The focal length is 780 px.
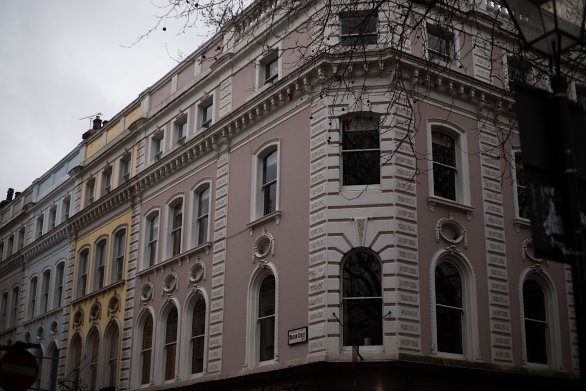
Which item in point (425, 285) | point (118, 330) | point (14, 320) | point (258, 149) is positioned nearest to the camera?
point (425, 285)

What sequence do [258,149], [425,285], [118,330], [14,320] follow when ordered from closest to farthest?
[425,285]
[258,149]
[118,330]
[14,320]

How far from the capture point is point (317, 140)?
22.0 m

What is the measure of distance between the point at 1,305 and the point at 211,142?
78.3 ft

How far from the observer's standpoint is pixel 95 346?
106 ft

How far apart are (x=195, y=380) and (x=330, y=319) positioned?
6.80 metres

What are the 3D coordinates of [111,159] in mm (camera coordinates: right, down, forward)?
(-8168, -1631, 34844)

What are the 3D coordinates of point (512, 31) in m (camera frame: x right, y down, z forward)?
(6.34, -4.74, 22.44)

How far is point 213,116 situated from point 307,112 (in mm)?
6156

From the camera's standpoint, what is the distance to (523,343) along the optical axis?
21938 millimetres

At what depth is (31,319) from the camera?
128 ft

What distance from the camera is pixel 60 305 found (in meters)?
36.4

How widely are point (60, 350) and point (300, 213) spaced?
58.4 feet

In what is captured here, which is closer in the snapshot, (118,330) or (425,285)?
(425,285)

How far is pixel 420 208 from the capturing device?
21094 mm

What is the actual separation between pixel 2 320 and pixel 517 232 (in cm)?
3189

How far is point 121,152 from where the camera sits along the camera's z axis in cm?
3412

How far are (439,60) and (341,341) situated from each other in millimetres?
8160

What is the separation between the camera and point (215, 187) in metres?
26.6

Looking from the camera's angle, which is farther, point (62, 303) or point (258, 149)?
point (62, 303)

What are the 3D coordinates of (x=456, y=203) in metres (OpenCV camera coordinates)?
(4.60, 0.23, 21.80)

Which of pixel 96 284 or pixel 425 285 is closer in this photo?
pixel 425 285

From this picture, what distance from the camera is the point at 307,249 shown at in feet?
69.7
